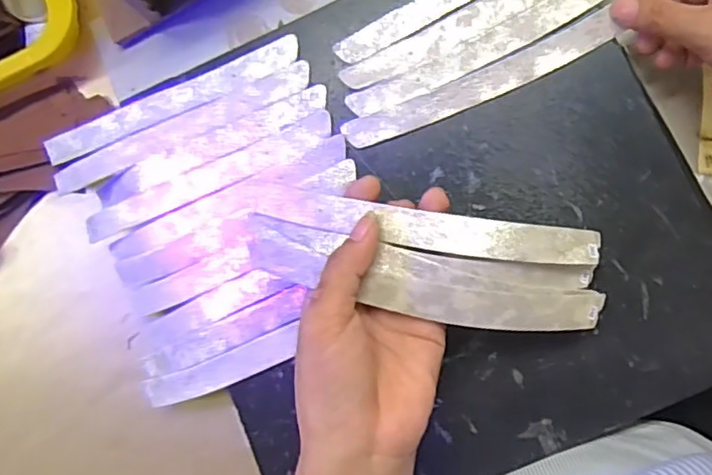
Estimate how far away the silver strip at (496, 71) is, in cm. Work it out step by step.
Endpoints: (347, 141), (613, 24)
Real size ≈ 17.7 cm
Apparent size = sqrt((613 - 347)^2 + (141 - 24)^2) = 291 px
Focal length ≈ 590 px
Depth = focal length * real size / apparent size = 590 * 17.7 / 291 = 35.9 cm
